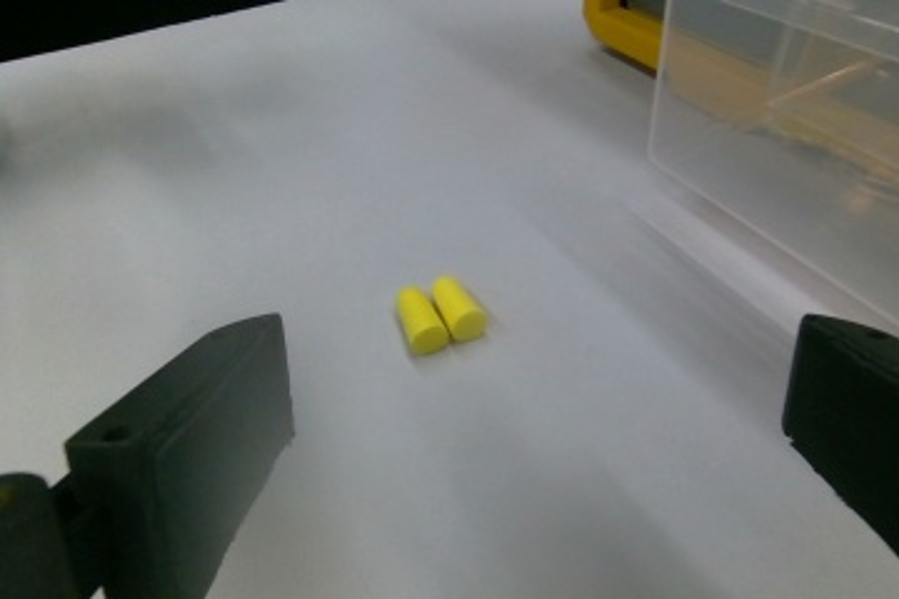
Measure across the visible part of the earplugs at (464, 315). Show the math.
Real size ~ 2.3 cm
Edge pixels: (446, 278), (475, 339)
Size in pixels = sqrt((475 - 446)**2 + (339 - 278)**2) = 68 px
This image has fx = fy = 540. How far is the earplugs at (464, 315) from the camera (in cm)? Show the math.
Depth = focal length * real size / size in pixels = 540 * 2.3 / 68 = 18.3 cm
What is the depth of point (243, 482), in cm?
7.7
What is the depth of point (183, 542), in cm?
6.3
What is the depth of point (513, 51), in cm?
32.9
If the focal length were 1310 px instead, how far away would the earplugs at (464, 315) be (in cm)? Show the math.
Depth = focal length * real size / size in pixels = 1310 * 2.3 / 68 = 44.3 cm
